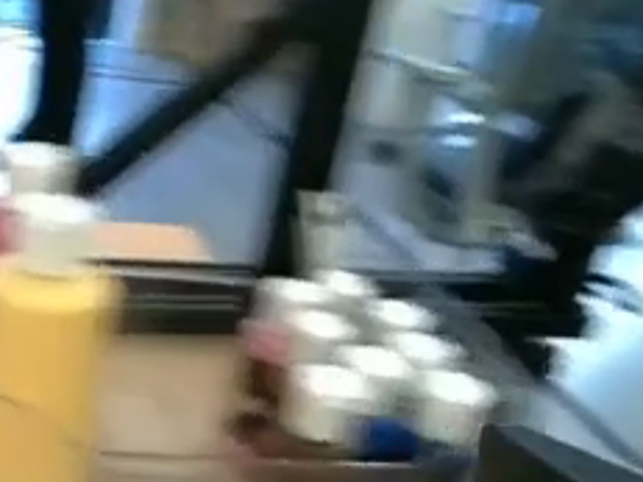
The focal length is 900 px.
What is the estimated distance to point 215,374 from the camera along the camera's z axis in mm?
558

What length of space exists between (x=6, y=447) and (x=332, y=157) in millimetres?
311

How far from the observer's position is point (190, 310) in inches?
23.41

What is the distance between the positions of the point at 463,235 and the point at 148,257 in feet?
5.17

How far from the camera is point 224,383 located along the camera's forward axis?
553 millimetres

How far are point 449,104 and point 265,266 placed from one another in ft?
5.65

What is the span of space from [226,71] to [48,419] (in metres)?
0.27

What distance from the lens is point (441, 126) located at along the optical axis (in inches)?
88.22

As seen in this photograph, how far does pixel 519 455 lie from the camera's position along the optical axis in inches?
3.99

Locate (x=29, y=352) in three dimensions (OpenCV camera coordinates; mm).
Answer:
(-105, 40, 313)

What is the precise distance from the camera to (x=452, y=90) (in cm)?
217.7

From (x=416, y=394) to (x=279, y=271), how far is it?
22.1 cm

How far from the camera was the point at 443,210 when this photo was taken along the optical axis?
2.23 meters

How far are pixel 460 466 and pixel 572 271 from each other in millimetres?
357

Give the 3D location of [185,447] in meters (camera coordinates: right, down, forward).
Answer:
(-0.074, 0.112, 0.480)

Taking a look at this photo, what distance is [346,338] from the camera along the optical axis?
410mm

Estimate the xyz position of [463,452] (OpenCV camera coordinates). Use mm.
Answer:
(59, 91, 397)

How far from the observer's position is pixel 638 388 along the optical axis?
269.9 cm
